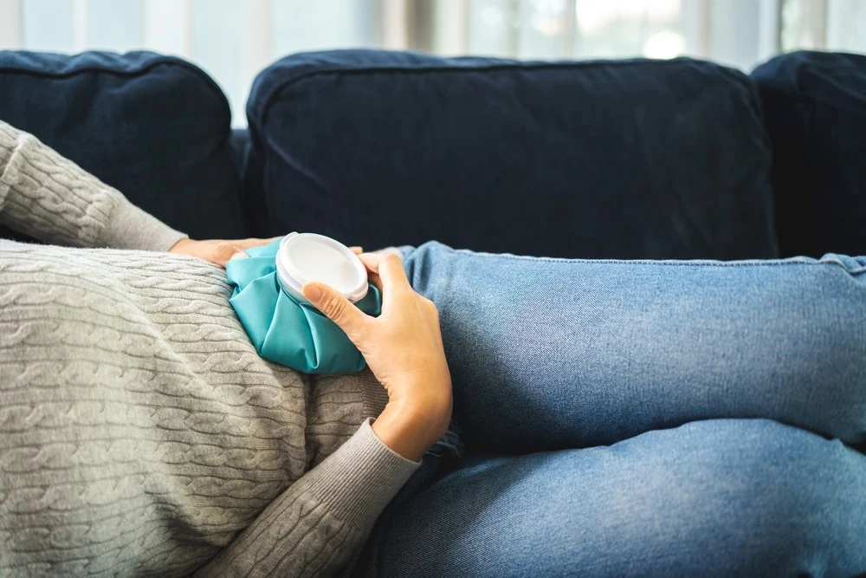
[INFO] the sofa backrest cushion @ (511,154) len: 0.62 m
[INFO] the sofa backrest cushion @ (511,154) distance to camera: 1.38 m
